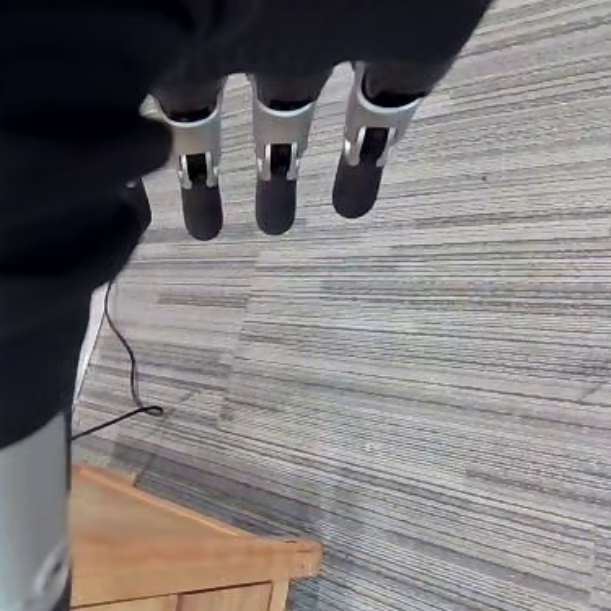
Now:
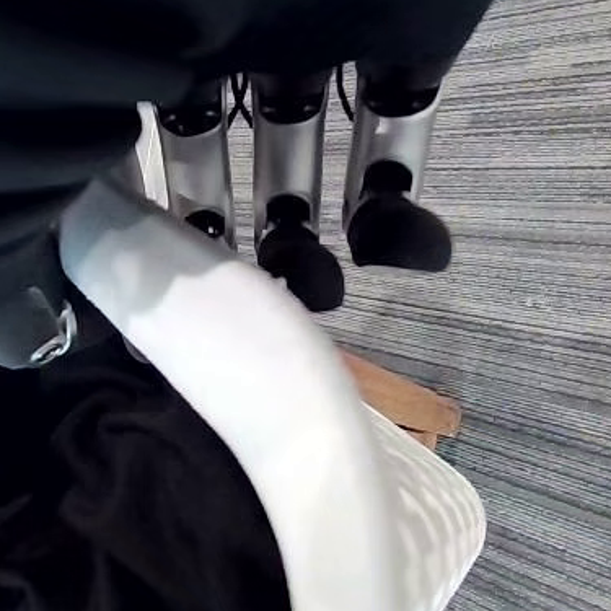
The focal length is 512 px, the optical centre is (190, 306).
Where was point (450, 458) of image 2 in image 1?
[314, 594]
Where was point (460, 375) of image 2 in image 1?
[320, 513]
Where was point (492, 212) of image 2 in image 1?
[339, 366]
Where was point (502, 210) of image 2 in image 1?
[345, 365]
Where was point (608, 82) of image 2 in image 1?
[415, 263]
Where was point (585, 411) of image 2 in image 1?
[411, 549]
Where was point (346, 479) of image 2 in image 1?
out of view
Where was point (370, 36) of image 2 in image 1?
on the gripper
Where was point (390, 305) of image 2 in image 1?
[267, 446]
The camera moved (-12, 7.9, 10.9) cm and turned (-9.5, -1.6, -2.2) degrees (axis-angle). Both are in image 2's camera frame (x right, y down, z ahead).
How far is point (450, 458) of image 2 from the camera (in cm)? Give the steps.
Match in image 1: (314, 594)
Lens distortion: small
With the camera's turn undone = (314, 594) rotated by (9.5, 1.6, 2.2) degrees = (311, 497)
Shift in x = 311 - 450 = -139 px
Pixels from centre = 311 - 190 = 121 px
Depth = (focal length × move right - pixels from centre × move ahead) / shift = (512 × (-12) - 121 × 10.9) / (-139) = (-6144 - 1318.9) / (-139) = -7462.9 / (-139) = 53.7 cm
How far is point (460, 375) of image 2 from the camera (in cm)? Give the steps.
Match in image 1: (320, 513)
Lens distortion: small
With the camera's turn undone = (320, 513) rotated by (9.5, 1.6, 2.2) degrees = (322, 426)
Shift in x = 322 - 460 = -138 px
Pixels from centre = 322 - 190 = 132 px
Depth = (focal length × move right - pixels from centre × move ahead) / shift = (512 × (-12) - 132 × 10.9) / (-138) = (-6144 - 1438.8) / (-138) = -7582.8 / (-138) = 54.9 cm
